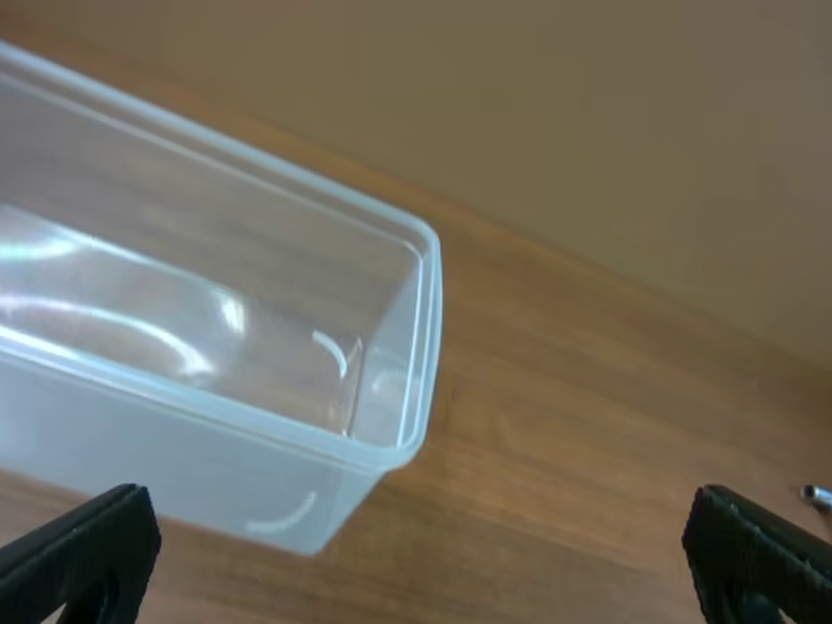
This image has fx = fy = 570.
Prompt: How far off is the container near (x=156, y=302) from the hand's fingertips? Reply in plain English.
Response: 29.8 cm away.

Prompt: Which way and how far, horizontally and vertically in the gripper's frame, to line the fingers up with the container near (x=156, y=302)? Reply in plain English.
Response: It's 16.4 cm left and 7.2 cm down.

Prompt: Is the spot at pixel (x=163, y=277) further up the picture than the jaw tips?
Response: Yes.

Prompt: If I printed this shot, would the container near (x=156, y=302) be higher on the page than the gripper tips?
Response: Yes.

